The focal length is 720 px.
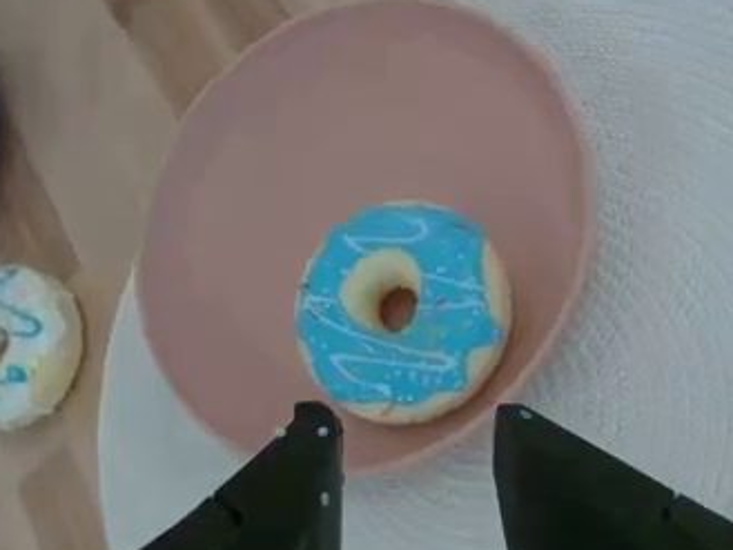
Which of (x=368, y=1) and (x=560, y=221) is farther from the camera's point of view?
(x=368, y=1)

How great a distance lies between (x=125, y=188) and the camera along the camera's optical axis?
37.5 centimetres

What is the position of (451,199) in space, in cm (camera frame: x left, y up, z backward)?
(-3.4, 3.0, -29.4)

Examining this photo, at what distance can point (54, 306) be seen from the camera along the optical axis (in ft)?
1.13

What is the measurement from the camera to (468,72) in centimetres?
29.4

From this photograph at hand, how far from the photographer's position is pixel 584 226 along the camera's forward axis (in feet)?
0.80

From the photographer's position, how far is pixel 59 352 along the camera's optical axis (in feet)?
1.11

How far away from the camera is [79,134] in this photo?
0.40 metres

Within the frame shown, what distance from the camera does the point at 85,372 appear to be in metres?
0.35

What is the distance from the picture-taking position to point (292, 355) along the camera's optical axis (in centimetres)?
29.7

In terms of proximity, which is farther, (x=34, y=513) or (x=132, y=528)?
(x=34, y=513)

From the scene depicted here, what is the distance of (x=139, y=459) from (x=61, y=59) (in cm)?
24.3

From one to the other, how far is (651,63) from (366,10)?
116 mm

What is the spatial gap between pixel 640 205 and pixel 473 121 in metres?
0.07

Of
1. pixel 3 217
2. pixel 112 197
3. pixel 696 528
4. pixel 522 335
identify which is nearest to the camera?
pixel 696 528

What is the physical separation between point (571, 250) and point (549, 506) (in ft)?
0.58

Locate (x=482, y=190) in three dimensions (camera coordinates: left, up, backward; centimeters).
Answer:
(-4.5, 3.3, -28.7)

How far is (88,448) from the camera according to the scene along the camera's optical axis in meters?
0.34

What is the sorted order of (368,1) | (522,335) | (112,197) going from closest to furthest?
(522,335)
(368,1)
(112,197)

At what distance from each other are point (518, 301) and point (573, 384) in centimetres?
3.5

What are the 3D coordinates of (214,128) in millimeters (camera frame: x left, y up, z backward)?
(69, 67, -332)

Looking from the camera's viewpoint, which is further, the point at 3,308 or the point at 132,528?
the point at 3,308

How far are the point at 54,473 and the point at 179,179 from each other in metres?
0.16
